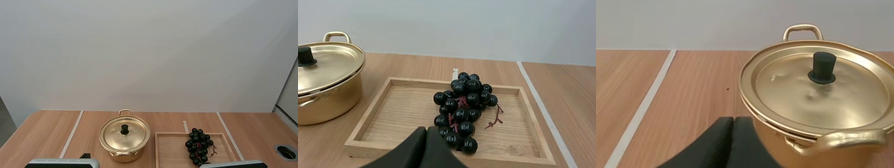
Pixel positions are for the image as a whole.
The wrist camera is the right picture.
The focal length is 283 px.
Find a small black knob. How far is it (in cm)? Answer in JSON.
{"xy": [822, 67], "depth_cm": 27.0}
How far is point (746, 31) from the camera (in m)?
0.479
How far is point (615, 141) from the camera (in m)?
0.305
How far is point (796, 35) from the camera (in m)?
0.482
